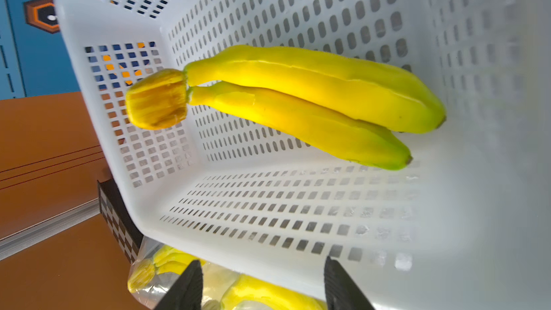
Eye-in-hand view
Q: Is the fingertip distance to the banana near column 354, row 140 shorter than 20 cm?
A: yes
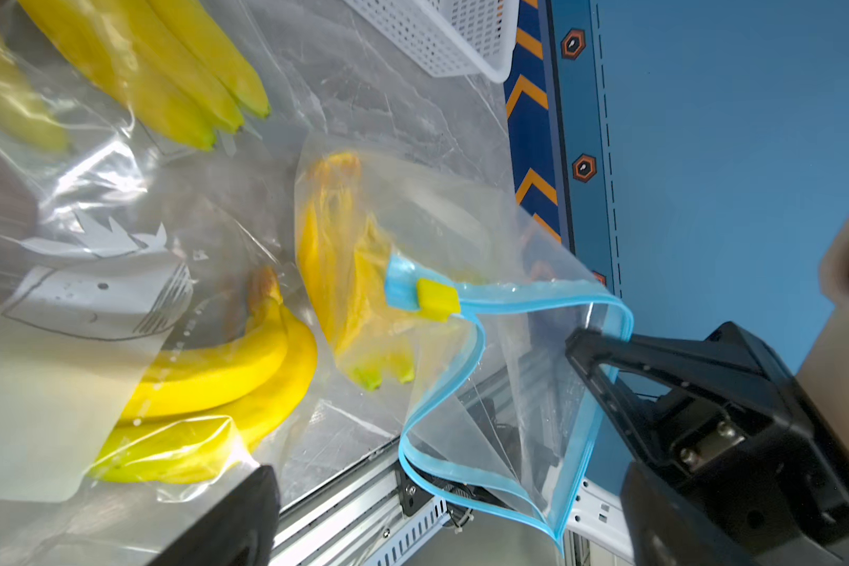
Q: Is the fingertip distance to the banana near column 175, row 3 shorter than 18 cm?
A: no
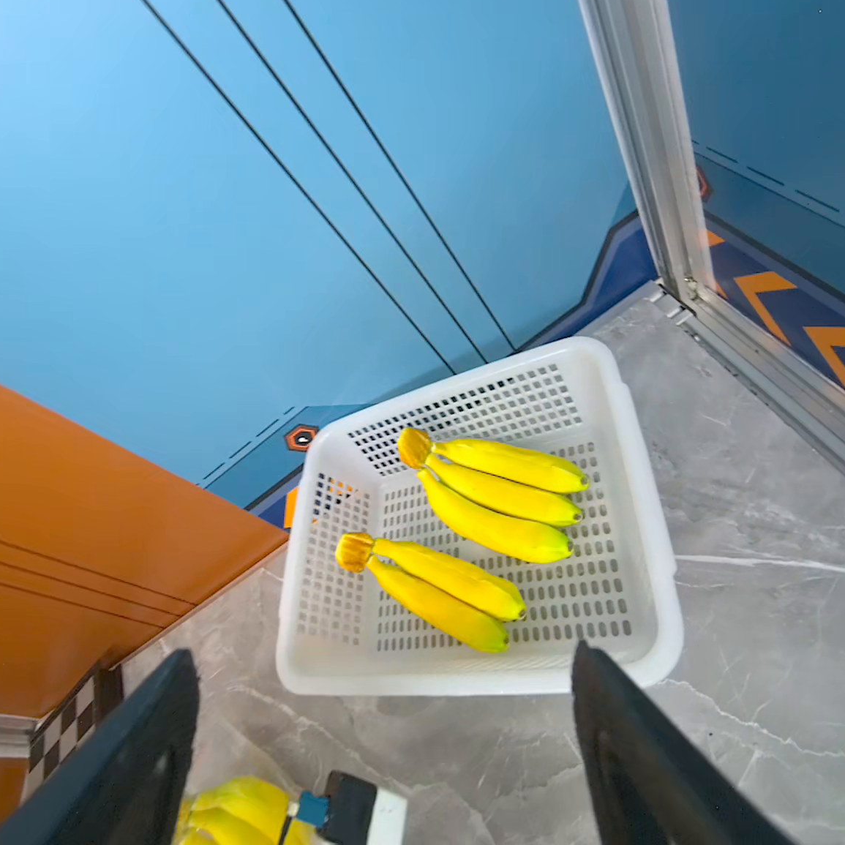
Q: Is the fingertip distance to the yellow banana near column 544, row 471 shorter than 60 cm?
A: yes
